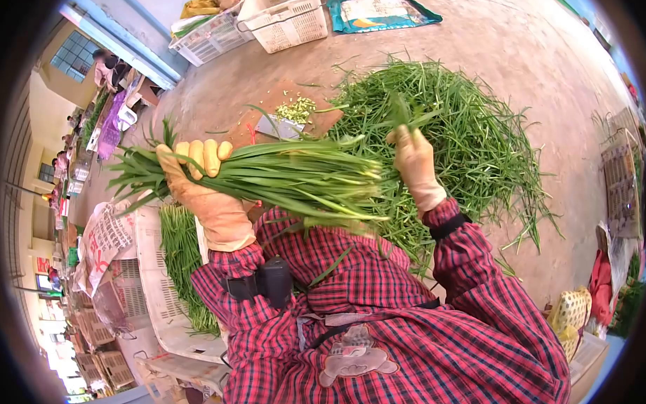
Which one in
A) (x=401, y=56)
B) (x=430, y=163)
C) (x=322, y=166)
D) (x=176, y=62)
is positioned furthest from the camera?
(x=176, y=62)

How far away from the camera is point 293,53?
1.099 metres

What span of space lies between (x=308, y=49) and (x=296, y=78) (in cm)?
27.6

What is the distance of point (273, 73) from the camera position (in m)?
1.086

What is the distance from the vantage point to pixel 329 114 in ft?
2.089

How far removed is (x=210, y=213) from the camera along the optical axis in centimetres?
23.5

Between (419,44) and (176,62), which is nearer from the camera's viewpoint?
(419,44)

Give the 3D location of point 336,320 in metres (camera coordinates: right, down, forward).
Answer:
(0.023, 0.209, 0.340)

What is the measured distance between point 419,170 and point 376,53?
97.5 cm

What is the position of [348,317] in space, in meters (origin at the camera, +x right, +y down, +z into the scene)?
(0.042, 0.201, 0.336)

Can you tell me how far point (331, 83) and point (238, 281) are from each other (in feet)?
3.348

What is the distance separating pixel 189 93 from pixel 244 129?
47.95 inches

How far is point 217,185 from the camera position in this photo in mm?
237

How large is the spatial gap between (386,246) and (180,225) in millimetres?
753

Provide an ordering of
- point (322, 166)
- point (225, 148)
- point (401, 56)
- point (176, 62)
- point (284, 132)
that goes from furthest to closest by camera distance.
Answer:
point (176, 62) > point (401, 56) > point (284, 132) > point (322, 166) > point (225, 148)

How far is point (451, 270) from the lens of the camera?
28.8 centimetres

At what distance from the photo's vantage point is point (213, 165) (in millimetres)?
229

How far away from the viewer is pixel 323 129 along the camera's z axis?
2.067ft

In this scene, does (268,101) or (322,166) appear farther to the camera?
(268,101)

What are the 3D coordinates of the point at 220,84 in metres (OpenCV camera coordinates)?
(-0.718, -0.815, 1.223)

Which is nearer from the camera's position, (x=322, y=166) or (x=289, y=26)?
(x=322, y=166)

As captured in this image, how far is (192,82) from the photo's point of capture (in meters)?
1.366

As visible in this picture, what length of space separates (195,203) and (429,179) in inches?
13.49
